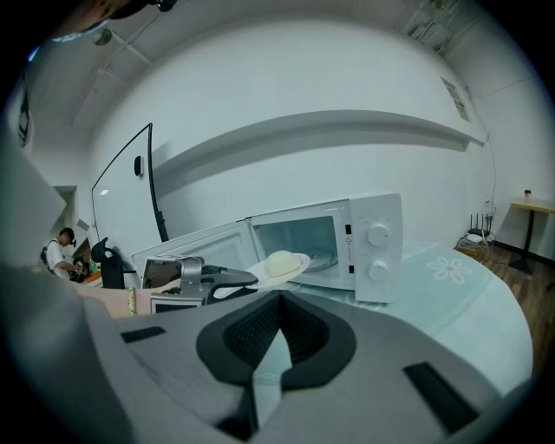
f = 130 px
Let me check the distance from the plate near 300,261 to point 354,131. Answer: about 0.945 m
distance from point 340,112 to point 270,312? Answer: about 0.927 m
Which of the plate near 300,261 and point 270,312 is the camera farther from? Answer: the plate near 300,261
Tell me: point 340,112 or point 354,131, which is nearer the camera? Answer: point 340,112
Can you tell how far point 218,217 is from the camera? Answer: about 0.824 m
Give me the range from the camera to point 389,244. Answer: about 0.203 m
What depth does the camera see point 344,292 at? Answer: about 0.323 m
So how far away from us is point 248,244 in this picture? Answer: about 0.455 m
